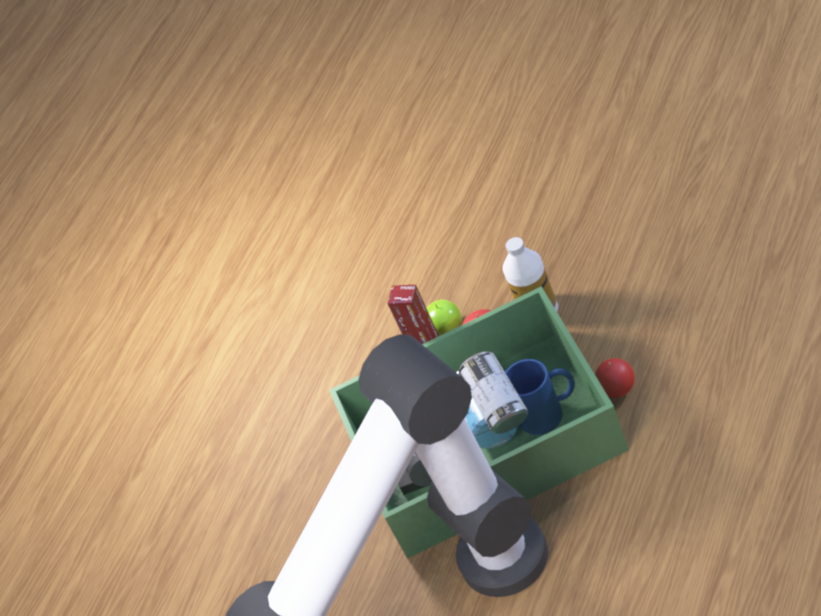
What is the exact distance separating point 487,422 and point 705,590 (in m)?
0.43

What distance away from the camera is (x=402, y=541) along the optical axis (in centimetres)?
267.8

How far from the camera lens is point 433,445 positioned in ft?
7.74

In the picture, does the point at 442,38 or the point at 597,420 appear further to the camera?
the point at 442,38

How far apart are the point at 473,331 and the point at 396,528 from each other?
38.7 cm

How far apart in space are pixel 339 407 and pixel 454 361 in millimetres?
221

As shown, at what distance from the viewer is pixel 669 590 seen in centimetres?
253.0

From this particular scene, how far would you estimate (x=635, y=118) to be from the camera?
3.22 meters

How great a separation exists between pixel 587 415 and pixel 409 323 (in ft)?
1.23

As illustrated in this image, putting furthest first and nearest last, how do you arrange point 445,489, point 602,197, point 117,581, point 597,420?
point 602,197
point 117,581
point 597,420
point 445,489

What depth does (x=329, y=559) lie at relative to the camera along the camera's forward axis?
2279mm

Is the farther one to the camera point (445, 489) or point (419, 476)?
point (419, 476)

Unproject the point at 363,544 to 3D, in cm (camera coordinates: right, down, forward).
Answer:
(-6.5, 32.5, 230.8)

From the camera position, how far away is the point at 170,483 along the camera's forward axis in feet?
9.74

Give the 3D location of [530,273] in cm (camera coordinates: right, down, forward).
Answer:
(20.5, -5.9, 286.1)

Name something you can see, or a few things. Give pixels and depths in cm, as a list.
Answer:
- can (493, 393): 267.0 cm
- bottle (526, 271): 285.9 cm

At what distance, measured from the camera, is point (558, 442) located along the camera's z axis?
264.7 cm

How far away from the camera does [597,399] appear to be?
8.973 ft
